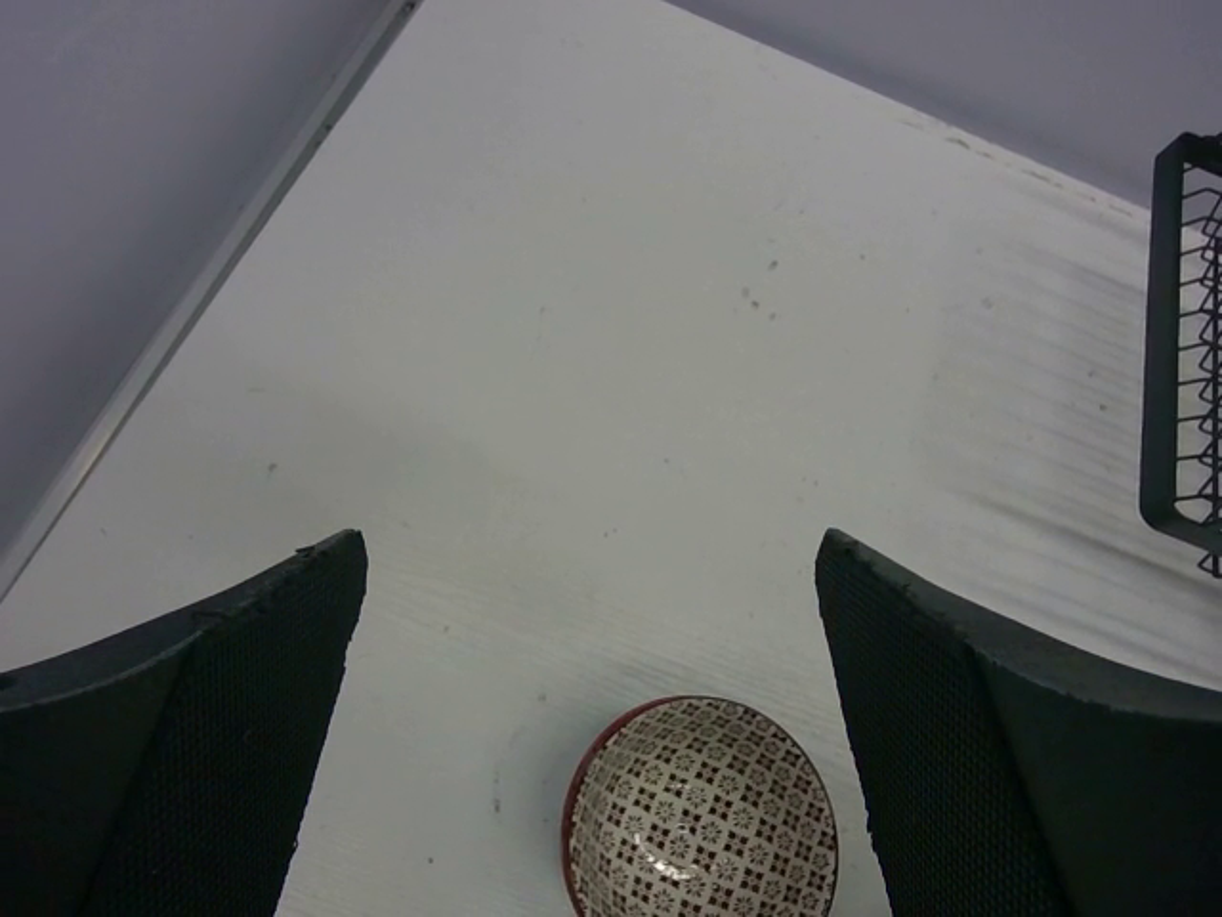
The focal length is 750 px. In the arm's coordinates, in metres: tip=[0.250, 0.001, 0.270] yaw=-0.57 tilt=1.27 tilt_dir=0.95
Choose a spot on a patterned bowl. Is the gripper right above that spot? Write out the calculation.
Patterned bowl: pixel (690, 778)
Spot straight below the gripper: (517, 716)
Gap right in the image ~ 0.083 m
Gap up in the image ~ -0.030 m
Image right, in the arm's axes = (cos(yaw), sin(yaw)) = (cos(-0.57), sin(-0.57)) = (0.842, -0.540)
Image up, in the arm's axes = (-sin(yaw), cos(yaw)) = (0.540, 0.842)
Move = gap right * image right + gap up * image up = 0.083 * (0.842, -0.540) + (-0.030) * (0.540, 0.842) = (0.054, -0.070) m
New position = tip + move = (0.250, 0.001) + (0.054, -0.070) = (0.304, -0.069) m
Length of the move = sqrt(0.054**2 + (-0.070)**2) = 0.088 m
Lined up (within 0.02 m)? 0.088 >= 0.02, so no
